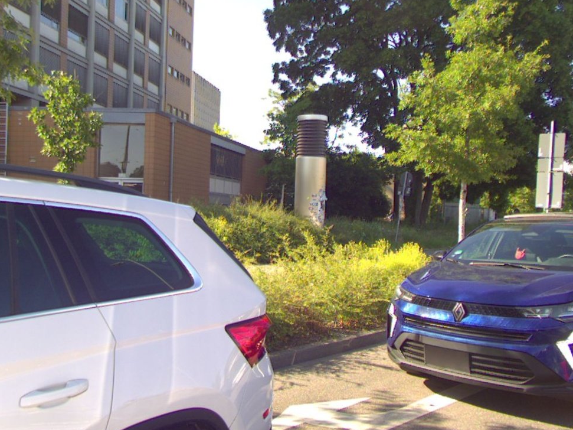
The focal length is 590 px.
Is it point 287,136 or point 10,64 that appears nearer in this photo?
point 10,64

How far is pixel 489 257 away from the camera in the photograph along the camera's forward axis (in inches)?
236

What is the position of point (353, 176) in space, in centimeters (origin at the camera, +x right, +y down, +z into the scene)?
(452, -264, 4294)

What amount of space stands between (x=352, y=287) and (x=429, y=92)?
16.8 feet

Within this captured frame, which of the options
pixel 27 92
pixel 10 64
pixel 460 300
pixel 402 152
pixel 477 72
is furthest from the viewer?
pixel 27 92

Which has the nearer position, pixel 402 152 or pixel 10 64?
pixel 10 64

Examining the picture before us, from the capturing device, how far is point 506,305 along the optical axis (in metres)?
4.99

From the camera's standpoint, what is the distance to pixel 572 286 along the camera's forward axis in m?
4.96

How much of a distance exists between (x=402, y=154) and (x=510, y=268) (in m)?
7.18

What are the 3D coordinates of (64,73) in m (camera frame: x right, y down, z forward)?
(-1.89, -1.17, 4.77)

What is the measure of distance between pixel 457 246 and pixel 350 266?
3.33 meters

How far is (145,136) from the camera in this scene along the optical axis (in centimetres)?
2229

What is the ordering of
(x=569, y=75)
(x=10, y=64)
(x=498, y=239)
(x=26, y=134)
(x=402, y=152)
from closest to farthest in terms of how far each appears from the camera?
(x=10, y=64) → (x=498, y=239) → (x=402, y=152) → (x=26, y=134) → (x=569, y=75)

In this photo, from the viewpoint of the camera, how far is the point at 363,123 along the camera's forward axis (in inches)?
1401

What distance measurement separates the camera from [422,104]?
12194mm

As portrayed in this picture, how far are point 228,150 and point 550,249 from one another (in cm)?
2477

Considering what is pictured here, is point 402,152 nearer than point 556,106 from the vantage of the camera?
Yes

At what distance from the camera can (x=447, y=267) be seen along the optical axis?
565 cm

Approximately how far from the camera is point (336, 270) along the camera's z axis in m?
8.90

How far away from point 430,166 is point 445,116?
121 centimetres

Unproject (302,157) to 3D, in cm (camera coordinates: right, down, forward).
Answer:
(44, -172, 1853)

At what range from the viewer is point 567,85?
31.5m

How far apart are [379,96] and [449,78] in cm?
2304
